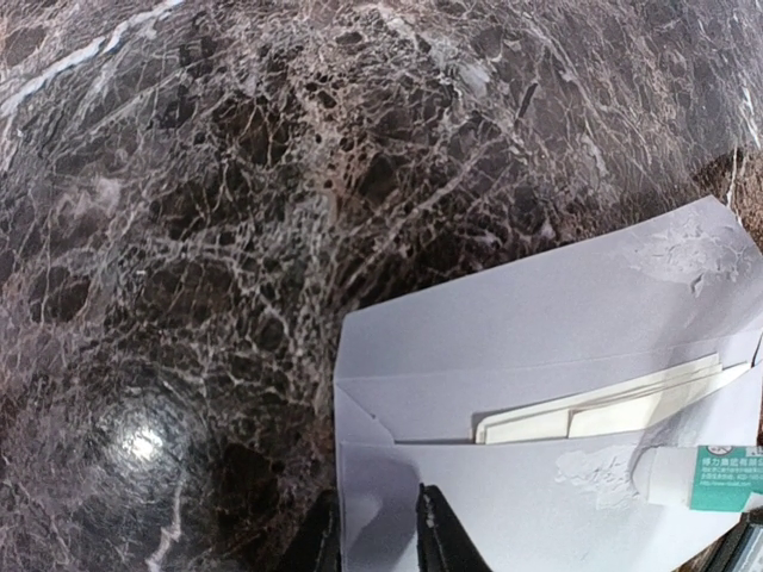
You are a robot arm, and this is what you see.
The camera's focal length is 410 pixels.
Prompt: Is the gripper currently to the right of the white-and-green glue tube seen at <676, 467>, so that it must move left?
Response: no

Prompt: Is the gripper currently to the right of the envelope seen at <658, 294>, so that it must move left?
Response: no

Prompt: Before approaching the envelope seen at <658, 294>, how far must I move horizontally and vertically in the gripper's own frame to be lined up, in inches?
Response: right by 3.9 in, then up by 1.4 in

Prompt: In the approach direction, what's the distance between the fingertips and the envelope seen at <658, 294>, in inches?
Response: 1.9 in

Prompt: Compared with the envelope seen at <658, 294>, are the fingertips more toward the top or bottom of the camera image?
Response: bottom

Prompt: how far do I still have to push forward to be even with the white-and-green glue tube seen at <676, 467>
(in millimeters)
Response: 7 mm

